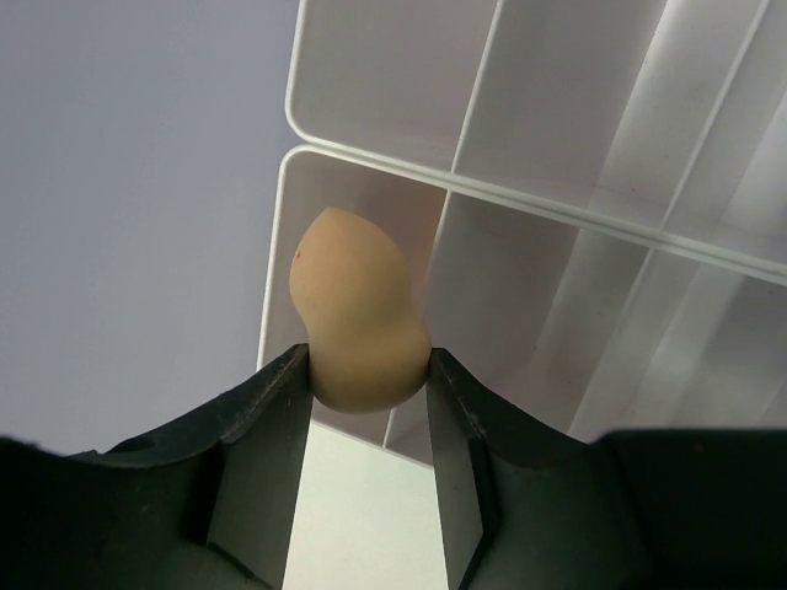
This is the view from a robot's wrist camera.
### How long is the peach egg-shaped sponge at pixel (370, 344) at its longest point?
2.4 in

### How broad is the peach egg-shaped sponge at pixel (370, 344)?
1.2 in

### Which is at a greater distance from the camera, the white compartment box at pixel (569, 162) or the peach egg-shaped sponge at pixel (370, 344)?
The white compartment box

